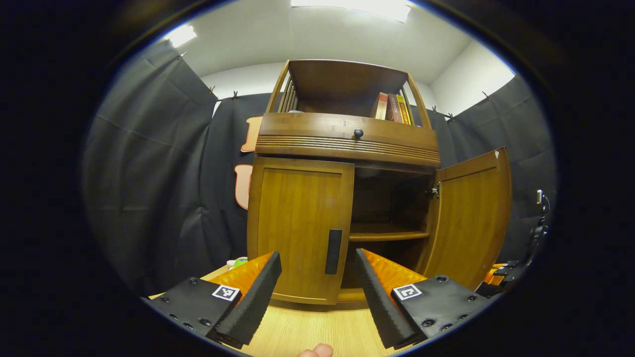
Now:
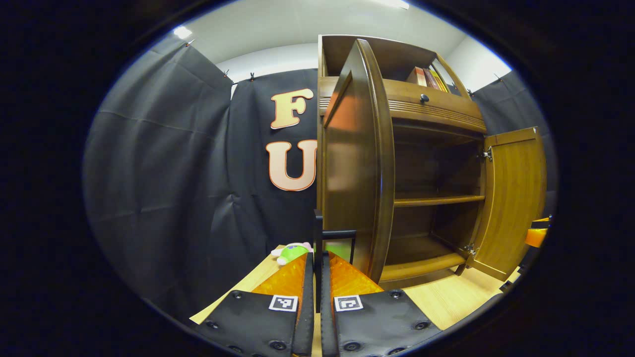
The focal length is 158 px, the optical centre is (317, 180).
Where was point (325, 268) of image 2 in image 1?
on the gripper
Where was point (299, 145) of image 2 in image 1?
hidden
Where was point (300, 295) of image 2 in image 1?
on the gripper
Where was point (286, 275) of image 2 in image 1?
on the gripper
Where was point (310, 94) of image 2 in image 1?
hidden
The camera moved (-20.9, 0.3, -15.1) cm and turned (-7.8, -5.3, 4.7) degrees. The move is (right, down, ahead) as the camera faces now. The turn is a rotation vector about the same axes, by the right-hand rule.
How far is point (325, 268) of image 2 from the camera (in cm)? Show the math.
Match in image 1: it moves with the camera, so can't triangulate
Depth ≈ 10.1 cm
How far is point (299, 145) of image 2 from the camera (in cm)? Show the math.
Match in image 1: hidden, so can't triangulate
Depth ≈ 90.3 cm
